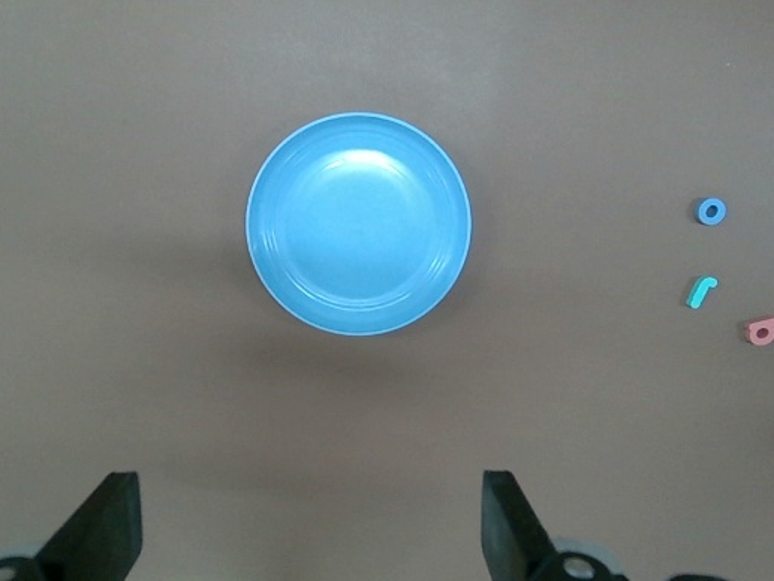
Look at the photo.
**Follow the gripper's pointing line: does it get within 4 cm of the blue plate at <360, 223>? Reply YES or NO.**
NO.

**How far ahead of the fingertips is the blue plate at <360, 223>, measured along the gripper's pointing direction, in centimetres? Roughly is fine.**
37 cm.

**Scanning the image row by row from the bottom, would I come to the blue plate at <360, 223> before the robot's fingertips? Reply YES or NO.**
NO.

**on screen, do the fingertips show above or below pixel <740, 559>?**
Above.

